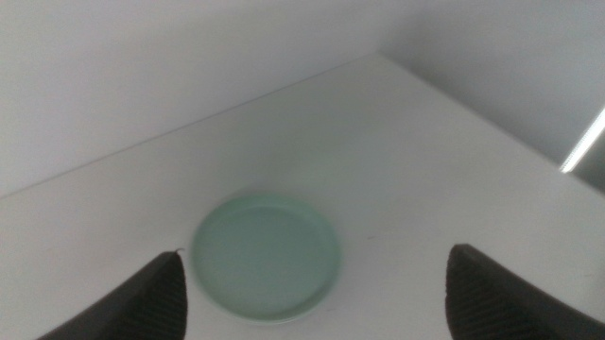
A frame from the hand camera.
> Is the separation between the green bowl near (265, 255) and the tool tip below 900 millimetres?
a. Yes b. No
a.
